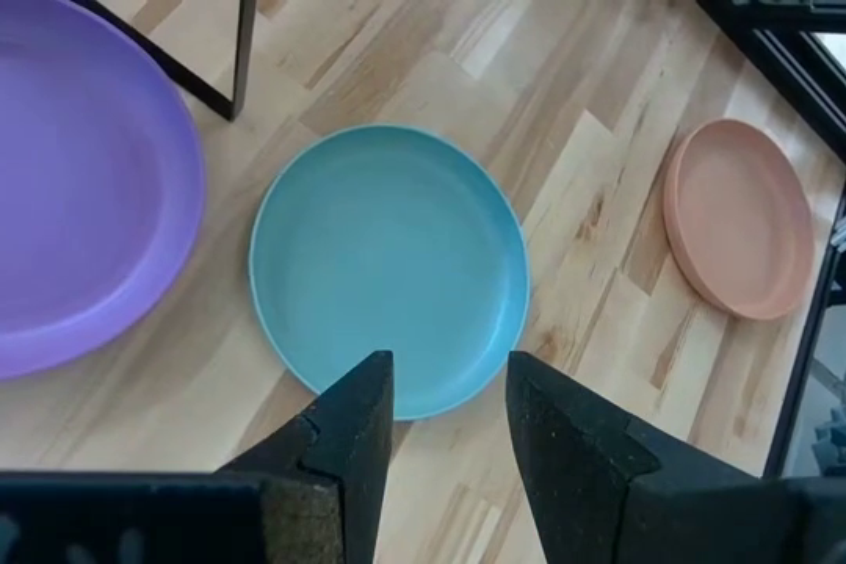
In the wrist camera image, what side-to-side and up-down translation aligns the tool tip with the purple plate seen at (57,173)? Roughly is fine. Left: 20 cm, up: 2 cm
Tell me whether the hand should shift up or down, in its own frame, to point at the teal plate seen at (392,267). Down
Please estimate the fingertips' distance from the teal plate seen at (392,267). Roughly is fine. 23 cm
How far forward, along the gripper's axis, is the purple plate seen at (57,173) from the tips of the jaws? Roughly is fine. 17 cm
